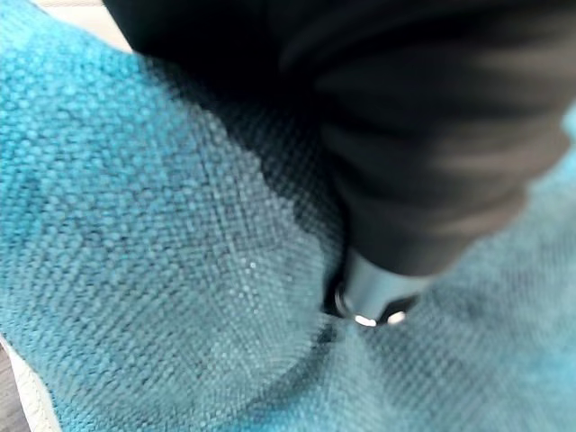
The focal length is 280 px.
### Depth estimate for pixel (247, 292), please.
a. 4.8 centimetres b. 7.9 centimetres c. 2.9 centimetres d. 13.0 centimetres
b

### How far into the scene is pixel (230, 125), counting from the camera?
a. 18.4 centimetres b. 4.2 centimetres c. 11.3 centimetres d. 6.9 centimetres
d

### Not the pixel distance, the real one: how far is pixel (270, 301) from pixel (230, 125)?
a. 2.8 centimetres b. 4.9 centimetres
b

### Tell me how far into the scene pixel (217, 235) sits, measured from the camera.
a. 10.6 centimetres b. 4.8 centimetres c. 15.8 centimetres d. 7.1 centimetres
d

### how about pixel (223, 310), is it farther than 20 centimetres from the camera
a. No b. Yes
a

